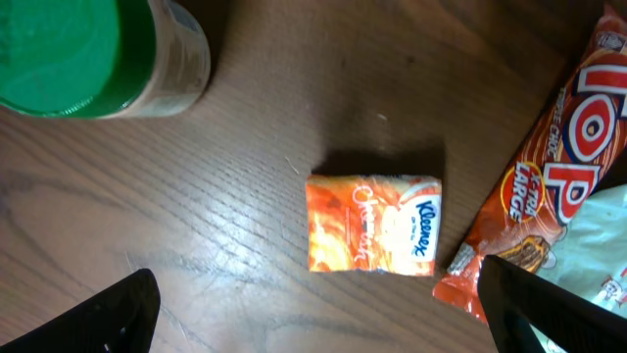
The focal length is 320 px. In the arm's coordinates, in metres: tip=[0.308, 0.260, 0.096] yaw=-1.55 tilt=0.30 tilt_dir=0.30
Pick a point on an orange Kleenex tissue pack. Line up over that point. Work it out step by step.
Orange Kleenex tissue pack: at (375, 212)
Going straight down, the gripper lands at: (323, 221)
Error right in the image ≈ 0.028 m
Error up in the image ≈ 0.005 m
Image right, in the arm's axes = (cos(yaw), sin(yaw)) = (cos(-1.55), sin(-1.55)) = (0.021, -1.000)
Image up, in the arm's axes = (-sin(yaw), cos(yaw)) = (1.000, 0.021)
Move = error right × image right + error up × image up = 0.028 × (0.021, -1.000) + 0.005 × (1.000, 0.021) = (0.006, -0.028) m
Target = tip + move = (0.308, 0.260) + (0.006, -0.028) = (0.314, 0.232) m
Distance to move = √(0.006² + (-0.028)²) = 0.029 m
Lined up before the move (within 0.02 m)? 0.029 ≥ 0.02, so no
